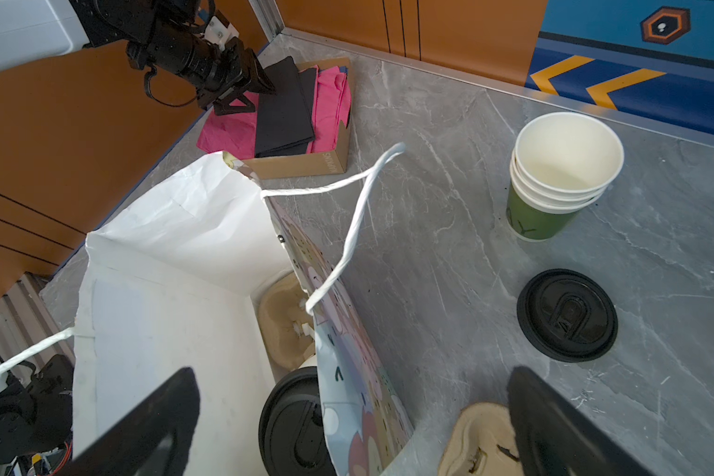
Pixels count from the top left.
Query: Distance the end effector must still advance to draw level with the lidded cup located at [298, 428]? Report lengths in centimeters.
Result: 7.8 centimeters.
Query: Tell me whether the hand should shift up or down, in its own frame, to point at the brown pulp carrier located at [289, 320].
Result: Down.
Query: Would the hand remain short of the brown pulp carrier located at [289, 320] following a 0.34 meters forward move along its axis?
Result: No.
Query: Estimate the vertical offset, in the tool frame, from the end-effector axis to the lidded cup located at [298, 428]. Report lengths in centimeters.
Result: 15.5 centimeters down.
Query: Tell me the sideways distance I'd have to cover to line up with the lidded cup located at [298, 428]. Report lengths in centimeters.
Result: 4.2 centimeters to the left.
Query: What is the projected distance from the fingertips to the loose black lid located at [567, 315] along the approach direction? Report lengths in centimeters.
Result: 18.5 centimeters.
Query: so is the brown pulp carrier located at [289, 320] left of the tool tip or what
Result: Yes.
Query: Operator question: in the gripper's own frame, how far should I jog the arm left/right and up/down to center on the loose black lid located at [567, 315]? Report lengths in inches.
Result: 8.7 inches to the right, then 6.1 inches down.
